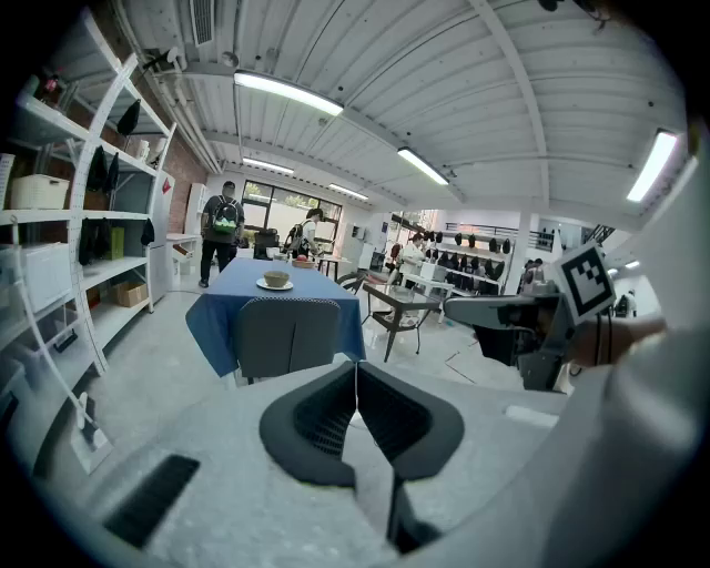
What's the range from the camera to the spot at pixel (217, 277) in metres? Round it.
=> 0.6
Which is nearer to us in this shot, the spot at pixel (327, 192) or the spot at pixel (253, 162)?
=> spot at pixel (253, 162)
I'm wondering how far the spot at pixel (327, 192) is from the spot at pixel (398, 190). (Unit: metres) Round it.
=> 2.4
